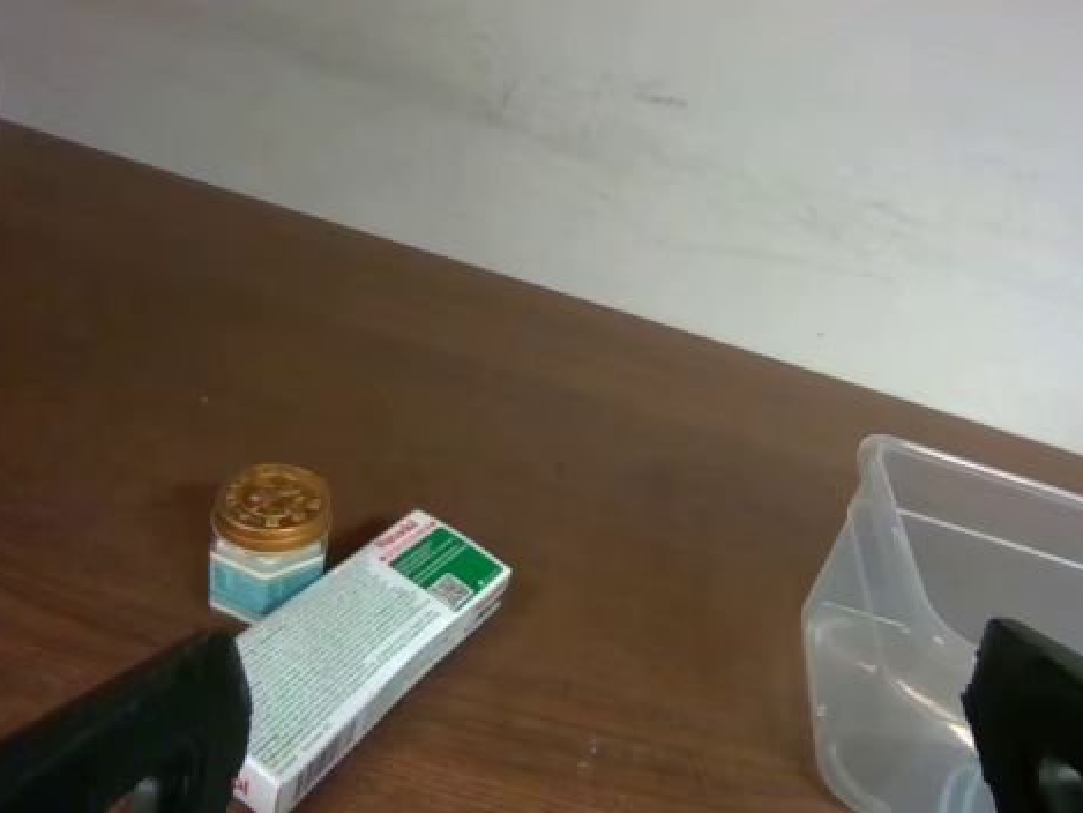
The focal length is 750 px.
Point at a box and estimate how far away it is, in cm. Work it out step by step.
Pixel: (349, 643)
Edge pixels: (292, 599), (393, 703)
Apparent span = √((393 − 292)² + (703 − 599)²) = 145 px
True span ≈ 5.0 cm
Depth = focal length × true span ÷ apparent span = 750 × 5.0 ÷ 145 = 25.9 cm
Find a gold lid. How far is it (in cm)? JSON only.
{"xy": [273, 504], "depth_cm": 26.6}
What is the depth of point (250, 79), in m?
0.587
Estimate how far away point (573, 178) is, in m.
0.596
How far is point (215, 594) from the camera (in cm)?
27.7
